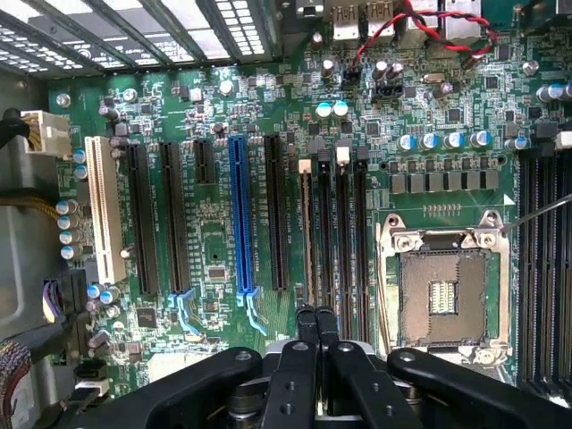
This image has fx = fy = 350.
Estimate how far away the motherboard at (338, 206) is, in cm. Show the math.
Physical size ≈ 27.0 cm
Endpoints: (62, 216), (520, 200)
Size in pixels = √((520 − 62)² + (216 − 200)²) = 458 px
Depth = focal length × physical size / size in pixels = 350 × 27.0 / 458 = 20.6 cm
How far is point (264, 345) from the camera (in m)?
0.219
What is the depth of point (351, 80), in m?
0.188
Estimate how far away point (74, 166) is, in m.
0.214
